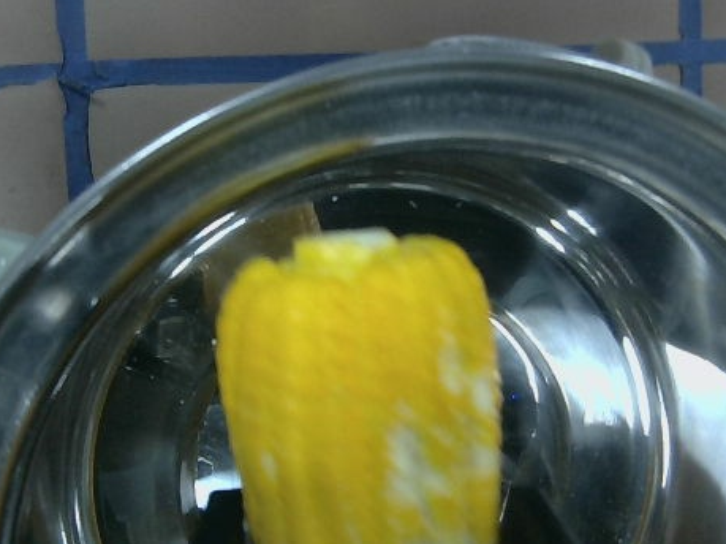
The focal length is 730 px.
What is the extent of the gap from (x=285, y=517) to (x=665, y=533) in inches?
6.36

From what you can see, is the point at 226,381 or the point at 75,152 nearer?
the point at 226,381

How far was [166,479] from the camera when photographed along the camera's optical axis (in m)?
0.238

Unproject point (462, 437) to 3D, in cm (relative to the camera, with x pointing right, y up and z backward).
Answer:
(1.9, -3.2, -14.2)

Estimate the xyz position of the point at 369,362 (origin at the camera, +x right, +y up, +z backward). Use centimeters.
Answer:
(0.1, -1.7, -13.8)

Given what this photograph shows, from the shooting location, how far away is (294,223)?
0.650 ft

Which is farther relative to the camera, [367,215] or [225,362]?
[367,215]

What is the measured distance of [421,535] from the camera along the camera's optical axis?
0.139m

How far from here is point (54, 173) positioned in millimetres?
261

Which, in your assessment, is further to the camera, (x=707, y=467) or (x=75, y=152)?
(x=75, y=152)

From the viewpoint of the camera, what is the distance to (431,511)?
140mm

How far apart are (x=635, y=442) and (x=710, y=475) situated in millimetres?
25

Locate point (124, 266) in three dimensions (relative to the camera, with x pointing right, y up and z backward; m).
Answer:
(-0.050, 0.001, -0.150)

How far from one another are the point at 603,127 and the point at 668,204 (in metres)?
0.033

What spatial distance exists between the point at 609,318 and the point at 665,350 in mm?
19

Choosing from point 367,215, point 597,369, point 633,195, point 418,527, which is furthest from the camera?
point 597,369

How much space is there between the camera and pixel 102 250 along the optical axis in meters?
0.146

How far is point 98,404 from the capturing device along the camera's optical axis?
0.716 ft

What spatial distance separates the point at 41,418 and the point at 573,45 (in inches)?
9.43

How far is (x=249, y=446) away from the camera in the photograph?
0.460 feet

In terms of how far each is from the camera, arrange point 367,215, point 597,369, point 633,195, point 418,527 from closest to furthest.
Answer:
point 418,527
point 633,195
point 367,215
point 597,369

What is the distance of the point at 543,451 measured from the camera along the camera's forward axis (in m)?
0.266
